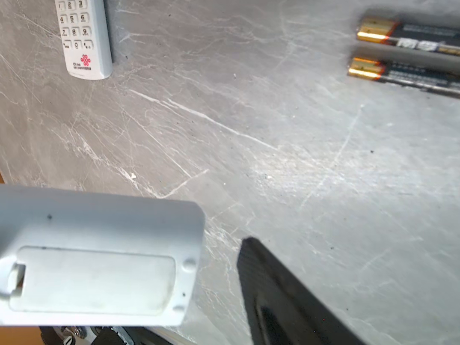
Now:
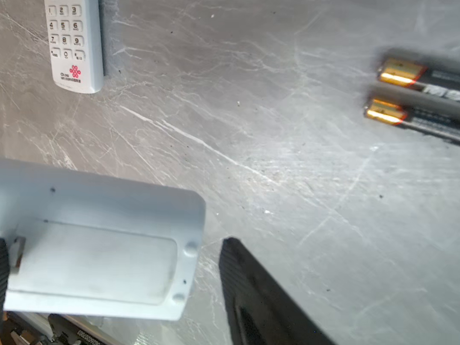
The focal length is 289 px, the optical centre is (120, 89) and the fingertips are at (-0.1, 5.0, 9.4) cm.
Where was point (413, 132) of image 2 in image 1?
[393, 85]
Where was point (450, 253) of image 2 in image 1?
[441, 200]
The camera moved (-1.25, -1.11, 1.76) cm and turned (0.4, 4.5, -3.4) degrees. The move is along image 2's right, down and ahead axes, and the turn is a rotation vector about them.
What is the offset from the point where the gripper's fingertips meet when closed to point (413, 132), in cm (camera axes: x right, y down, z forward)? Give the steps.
Same point in image 1: (393, 85)
Lens distortion: small
Corrected for the turn = (393, 85) rotated by (-0.4, -4.5, 3.4) degrees = (353, 102)
Parallax in x = 353 - 413 = -60 px
Pixels from centre = 353 - 120 = 233 px
Depth = (focal length · move right - pixels from centre · move ahead) / parallax = (289 · (-1.25) - 233 · 1.76) / (-60) = (-361.25 - 410.08) / (-60) = -771.33 / (-60) = 12.9 cm
Right of the camera ≈ 13.2 cm
Down from the camera ≈ 1.8 cm
Offset = (right, down, depth) - fingertips = (13.2, 1.8, 12.9) - (-0.1, 5.0, 9.4) = (13.3, -3.2, 3.5) cm
Between the fingers? no
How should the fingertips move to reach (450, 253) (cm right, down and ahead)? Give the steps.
Same point in image 1: (441, 200)
Lens distortion: small
Corrected for the turn = (441, 200) rotated by (-0.4, -4.5, 3.4) degrees = (389, 211)
Parallax in x = 389 - 450 = -61 px
Pixels from centre = 389 - 120 = 269 px
Depth = (focal length · move right - pixels from centre · move ahead) / parallax = (289 · (-1.25) - 269 · 1.76) / (-61) = (-361.25 - 473.44) / (-61) = -834.69 / (-61) = 13.7 cm
Right of the camera ≈ 15.7 cm
Down from the camera ≈ 7.3 cm
Offset = (right, down, depth) - fingertips = (15.7, 7.3, 13.7) - (-0.1, 5.0, 9.4) = (15.8, 2.3, 4.3) cm
Between the fingers? no
